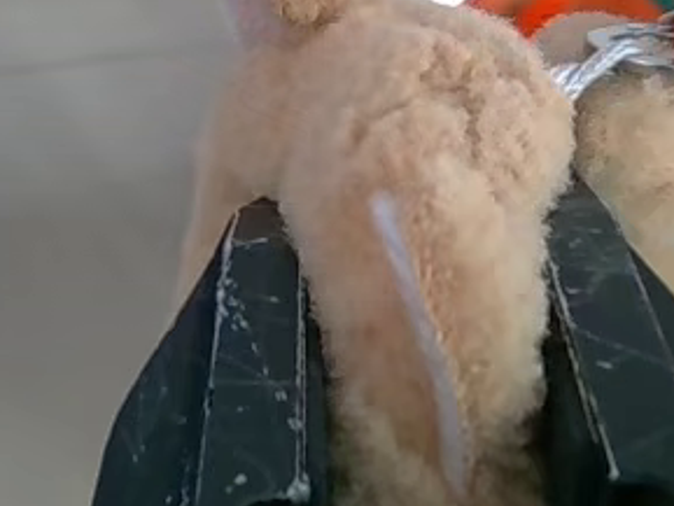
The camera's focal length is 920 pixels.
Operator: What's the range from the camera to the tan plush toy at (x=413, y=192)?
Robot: 6.7 centimeters
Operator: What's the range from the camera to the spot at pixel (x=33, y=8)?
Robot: 25.4 centimeters
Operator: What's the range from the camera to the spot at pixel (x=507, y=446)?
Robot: 6.4 centimeters
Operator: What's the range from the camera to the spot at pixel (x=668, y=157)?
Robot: 9.4 centimeters
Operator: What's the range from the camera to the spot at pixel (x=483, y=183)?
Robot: 6.9 centimeters
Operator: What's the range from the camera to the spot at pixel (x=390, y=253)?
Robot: 6.6 centimeters
